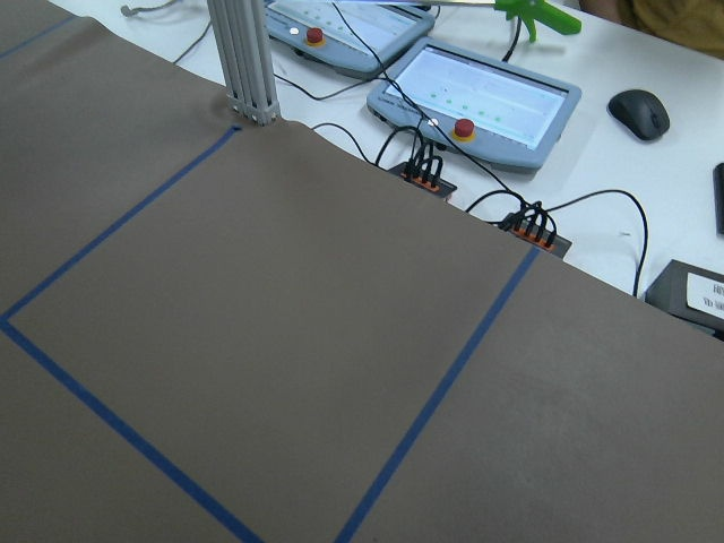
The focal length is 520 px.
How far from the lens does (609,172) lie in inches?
31.25

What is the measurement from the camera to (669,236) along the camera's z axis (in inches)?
28.53

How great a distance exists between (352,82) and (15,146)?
1.711ft

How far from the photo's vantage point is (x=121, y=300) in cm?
53.5

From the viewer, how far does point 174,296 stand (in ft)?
1.767

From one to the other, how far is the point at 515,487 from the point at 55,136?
2.217ft

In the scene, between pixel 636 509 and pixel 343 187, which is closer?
pixel 636 509

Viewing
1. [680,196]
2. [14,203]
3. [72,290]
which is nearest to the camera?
[72,290]

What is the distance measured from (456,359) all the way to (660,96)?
700 mm

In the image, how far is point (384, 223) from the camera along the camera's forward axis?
598 millimetres

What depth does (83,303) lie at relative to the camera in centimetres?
53.2

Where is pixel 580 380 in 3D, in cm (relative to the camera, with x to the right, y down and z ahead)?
(20.4, 10.4, 49.1)

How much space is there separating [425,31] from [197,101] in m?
0.468

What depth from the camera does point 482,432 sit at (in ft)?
1.516

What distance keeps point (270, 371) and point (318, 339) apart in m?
0.055

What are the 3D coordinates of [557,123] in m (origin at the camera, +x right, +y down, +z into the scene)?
(0.299, -0.225, 0.807)

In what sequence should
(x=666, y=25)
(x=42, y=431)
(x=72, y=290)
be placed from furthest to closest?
(x=666, y=25) → (x=72, y=290) → (x=42, y=431)

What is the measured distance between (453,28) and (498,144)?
359 millimetres

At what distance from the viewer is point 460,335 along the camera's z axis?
517mm

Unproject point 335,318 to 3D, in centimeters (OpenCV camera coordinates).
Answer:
(-2.8, 4.9, 52.6)

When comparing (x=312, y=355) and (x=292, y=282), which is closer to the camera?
(x=312, y=355)

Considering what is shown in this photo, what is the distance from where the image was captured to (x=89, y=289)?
0.542m

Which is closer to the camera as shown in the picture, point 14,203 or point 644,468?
point 644,468
